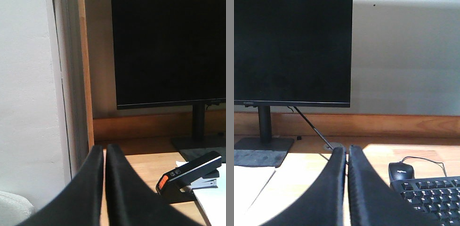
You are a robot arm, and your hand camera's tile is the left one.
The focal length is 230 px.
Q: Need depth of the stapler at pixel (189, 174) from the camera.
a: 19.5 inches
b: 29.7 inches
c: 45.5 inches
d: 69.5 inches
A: a: 19.5 inches
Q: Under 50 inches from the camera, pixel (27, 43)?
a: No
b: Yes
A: b: Yes
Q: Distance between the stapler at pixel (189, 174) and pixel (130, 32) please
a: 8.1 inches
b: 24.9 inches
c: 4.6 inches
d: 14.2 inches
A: d: 14.2 inches
